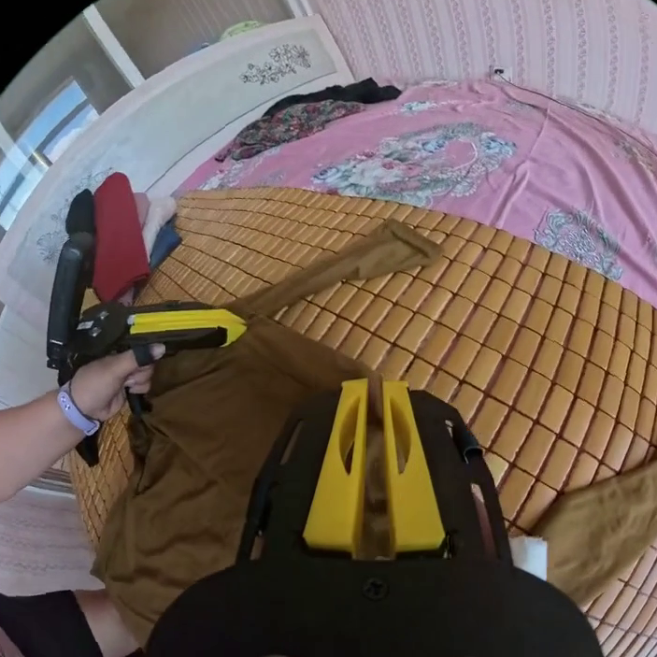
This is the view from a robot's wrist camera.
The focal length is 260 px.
Operator: Which one is less deep in the scene, pixel <333, 507> or pixel <588, 337>?
Robot: Pixel <333, 507>
Operator: Is the camera closer to pixel <459, 249> than to pixel <329, 539>?
Robot: No
Operator: Depth to pixel <471, 240>, please. Measure in m.
Robot: 0.261 meters
Operator: How much distance separates the camera from pixel <245, 411>, in m?
Robot: 0.251 meters
Operator: Depth to pixel <399, 239>, please. Measure in m.
Robot: 0.291 meters
Operator: How far from pixel <399, 239> is pixel <459, 249>, in m?
Robot: 0.069 meters
